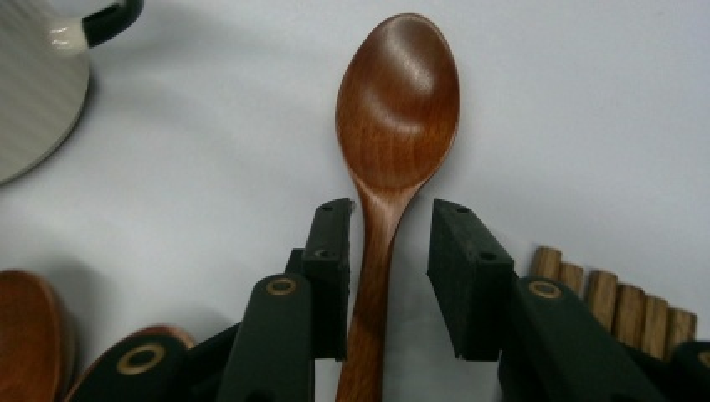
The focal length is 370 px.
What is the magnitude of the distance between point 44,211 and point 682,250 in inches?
8.47

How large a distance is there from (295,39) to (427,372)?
135mm

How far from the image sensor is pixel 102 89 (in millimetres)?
145

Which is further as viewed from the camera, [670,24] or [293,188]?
[670,24]

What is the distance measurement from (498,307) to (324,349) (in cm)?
3.4

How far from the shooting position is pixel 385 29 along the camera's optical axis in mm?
118

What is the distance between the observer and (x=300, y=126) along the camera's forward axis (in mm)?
137

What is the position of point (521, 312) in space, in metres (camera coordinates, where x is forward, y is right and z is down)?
(0.062, 0.029, 0.019)

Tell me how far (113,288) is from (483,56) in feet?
0.522

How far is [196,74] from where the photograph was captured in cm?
14.6

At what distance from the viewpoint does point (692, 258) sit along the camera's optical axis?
0.115 m

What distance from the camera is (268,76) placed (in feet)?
0.477

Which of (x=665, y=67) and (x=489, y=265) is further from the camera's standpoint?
(x=665, y=67)

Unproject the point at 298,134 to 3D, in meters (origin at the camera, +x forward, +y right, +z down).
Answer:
(0.135, -0.021, -0.025)

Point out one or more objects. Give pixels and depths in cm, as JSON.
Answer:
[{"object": "brown wooden spoon", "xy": [397, 101], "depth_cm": 11.1}]

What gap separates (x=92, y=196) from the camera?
0.128 meters

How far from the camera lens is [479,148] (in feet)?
0.431

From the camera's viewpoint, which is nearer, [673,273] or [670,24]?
[673,273]
